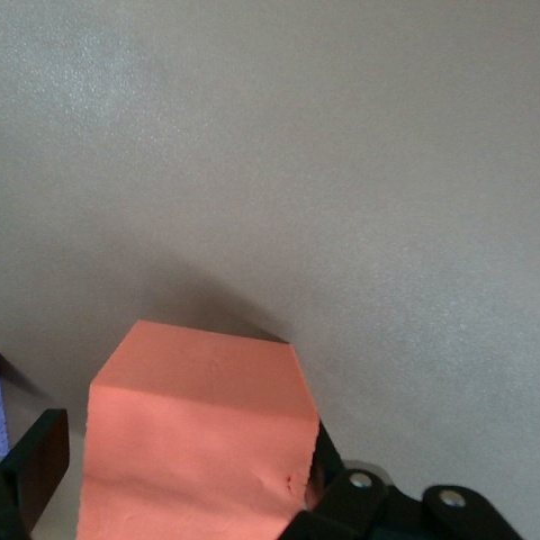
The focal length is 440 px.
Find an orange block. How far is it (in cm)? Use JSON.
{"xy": [203, 421], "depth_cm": 11.5}
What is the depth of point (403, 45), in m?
0.153
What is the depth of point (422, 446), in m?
0.178
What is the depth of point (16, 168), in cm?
16.7
